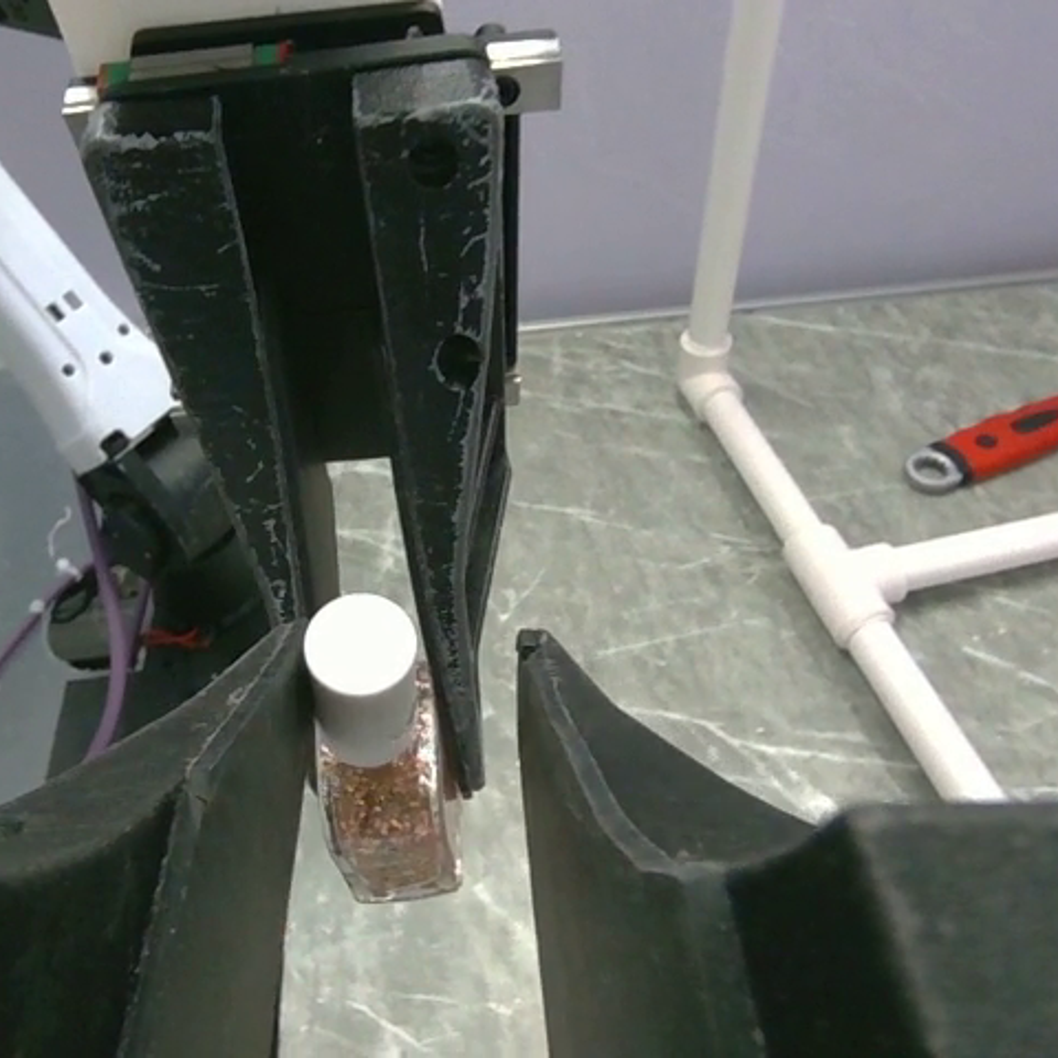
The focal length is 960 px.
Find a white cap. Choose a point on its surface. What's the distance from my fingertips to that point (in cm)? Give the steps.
Where the fingertips would meet: pixel (410, 645), depth ~ 14.9 cm
White cap: pixel (362, 629), depth ~ 13.2 cm
Ahead = object depth - fingertip depth = 13.2 - 14.9 = -1.7 cm
Right of the fingertips ~ -0.6 cm
Down from the fingertips ~ -0.4 cm
Straight-line distance = sqrt(ahead**2 + right**2 + down**2) = sqrt((-1.7)**2 + (-0.6)**2 + (-0.4)**2) = 1.8 cm
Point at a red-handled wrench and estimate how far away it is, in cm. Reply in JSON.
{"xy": [1023, 435], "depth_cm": 59.9}
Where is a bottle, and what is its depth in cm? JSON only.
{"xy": [386, 781], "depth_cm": 15.7}
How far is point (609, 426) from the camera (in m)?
0.658
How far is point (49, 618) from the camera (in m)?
0.578
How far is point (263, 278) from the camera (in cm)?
16.2
